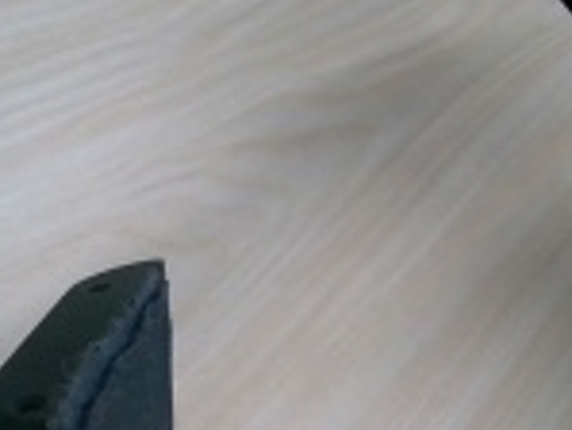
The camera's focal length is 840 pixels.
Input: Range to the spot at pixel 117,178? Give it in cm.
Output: 25.4
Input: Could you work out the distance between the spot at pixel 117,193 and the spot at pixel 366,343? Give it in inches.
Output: 3.6
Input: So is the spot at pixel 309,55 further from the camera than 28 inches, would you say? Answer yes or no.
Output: No.
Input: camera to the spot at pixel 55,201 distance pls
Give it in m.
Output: 0.239
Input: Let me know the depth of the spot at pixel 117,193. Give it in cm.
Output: 25.1
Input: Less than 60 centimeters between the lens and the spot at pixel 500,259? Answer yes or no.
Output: Yes.
